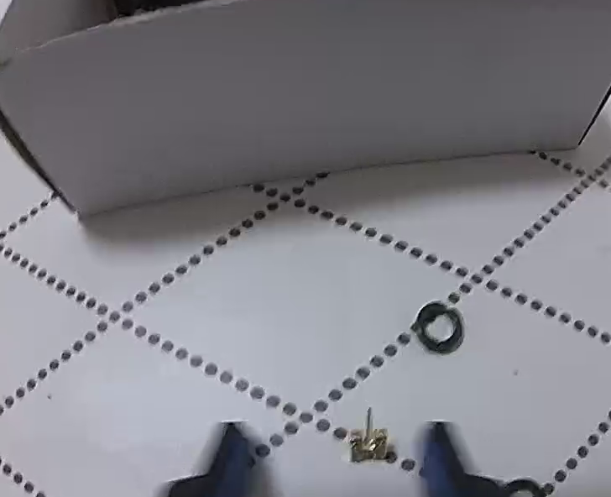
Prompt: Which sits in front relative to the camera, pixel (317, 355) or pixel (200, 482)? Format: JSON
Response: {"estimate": "pixel (200, 482)"}

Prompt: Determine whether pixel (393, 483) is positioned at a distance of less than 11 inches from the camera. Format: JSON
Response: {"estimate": true}

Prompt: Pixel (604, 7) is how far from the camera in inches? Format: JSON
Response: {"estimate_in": 4.4}

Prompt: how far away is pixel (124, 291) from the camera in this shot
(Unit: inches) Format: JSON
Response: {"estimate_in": 5.9}

